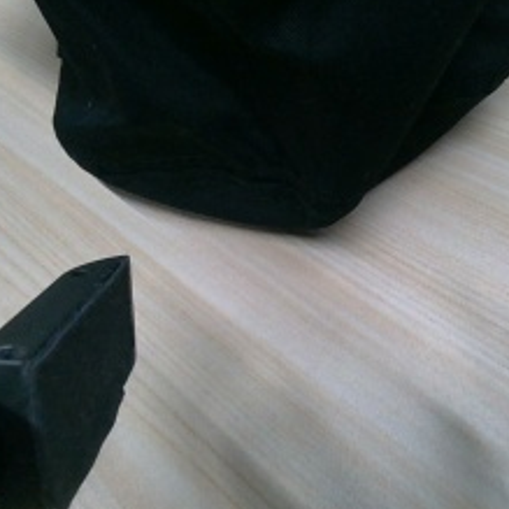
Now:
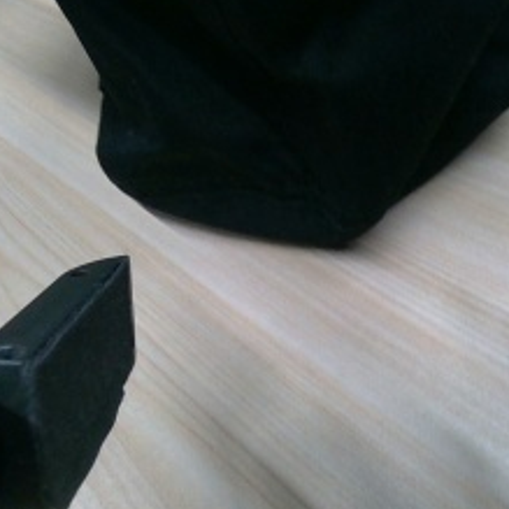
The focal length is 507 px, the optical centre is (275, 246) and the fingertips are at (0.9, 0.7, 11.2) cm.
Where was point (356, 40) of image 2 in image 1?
[336, 13]
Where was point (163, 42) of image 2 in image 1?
[125, 5]
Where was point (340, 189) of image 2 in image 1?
[314, 173]
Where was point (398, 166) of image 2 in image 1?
[376, 150]
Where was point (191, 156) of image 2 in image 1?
[156, 132]
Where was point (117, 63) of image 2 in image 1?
[75, 25]
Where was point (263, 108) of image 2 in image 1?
[235, 82]
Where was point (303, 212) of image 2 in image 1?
[274, 196]
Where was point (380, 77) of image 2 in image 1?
[360, 55]
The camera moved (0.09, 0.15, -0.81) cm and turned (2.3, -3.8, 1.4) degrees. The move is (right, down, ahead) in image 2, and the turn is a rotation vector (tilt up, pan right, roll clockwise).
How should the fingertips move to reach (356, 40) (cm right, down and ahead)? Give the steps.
In image 1: (336, 13)
Lens distortion: small
Corrected for the turn = (336, 13) rotated by (-2.3, 3.8, -1.4) degrees = (364, 33)
Shift in x = 364 − 356 = 8 px, too small to triangulate
Depth ≈ 11.8 cm
Right of the camera = (x − centre x) × depth / focal length = (356 − 275) × 11.8 / 507 = 1.9 cm
Down from the camera = (y − centre y) × depth / focal length = (40 − 246) × 11.8 / 507 = -4.8 cm
Offset = (right, down, depth) − fingertips = (1.9, -4.8, 11.8) − (0.9, 0.7, 11.2) = (1.0, -5.5, 0.6) cm
Between the fingers? no
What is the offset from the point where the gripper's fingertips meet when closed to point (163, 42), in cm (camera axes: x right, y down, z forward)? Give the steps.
In image 1: (125, 5)
Lens distortion: small
Corrected for the turn = (125, 5) rotated by (-2.3, 3.8, -1.4) degrees = (158, 37)
Shift in x = 158 − 163 = -5 px, too small to triangulate
Depth ≈ 13.3 cm
Right of the camera = (x − centre x) × depth / focal length = (163 − 275) × 13.3 / 507 = -2.9 cm
Down from the camera = (y − centre y) × depth / focal length = (42 − 246) × 13.3 / 507 = -5.4 cm
Offset = (right, down, depth) − fingertips = (-2.9, -5.4, 13.3) − (0.9, 0.7, 11.2) = (-3.8, -6.1, 2.1) cm
Between the fingers? no
